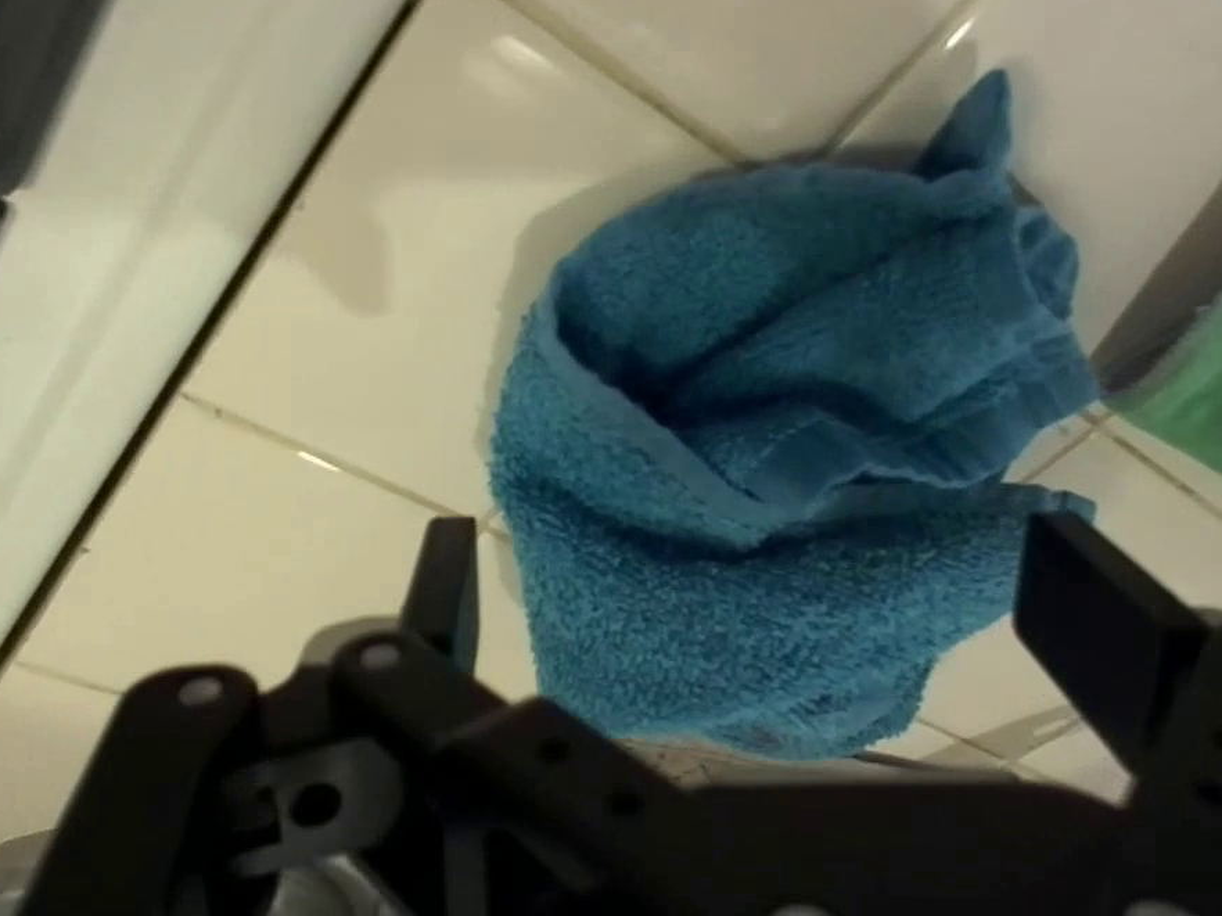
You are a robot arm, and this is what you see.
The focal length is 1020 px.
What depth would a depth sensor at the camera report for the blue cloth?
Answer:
About 8.2 inches.
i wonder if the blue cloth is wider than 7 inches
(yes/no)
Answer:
No.
